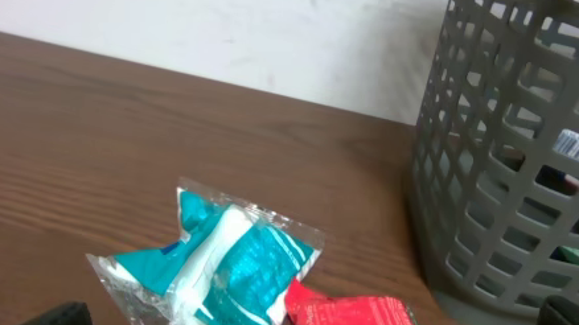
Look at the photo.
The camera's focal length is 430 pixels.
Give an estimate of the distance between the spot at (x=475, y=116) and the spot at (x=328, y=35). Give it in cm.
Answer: about 32.4 cm
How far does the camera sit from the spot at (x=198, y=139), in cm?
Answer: about 46.8 cm
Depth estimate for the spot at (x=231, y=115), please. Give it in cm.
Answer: about 53.0 cm
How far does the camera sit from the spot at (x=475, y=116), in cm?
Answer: about 27.8 cm
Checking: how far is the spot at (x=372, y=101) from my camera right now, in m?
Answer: about 0.603 m
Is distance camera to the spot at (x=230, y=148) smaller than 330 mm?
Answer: no
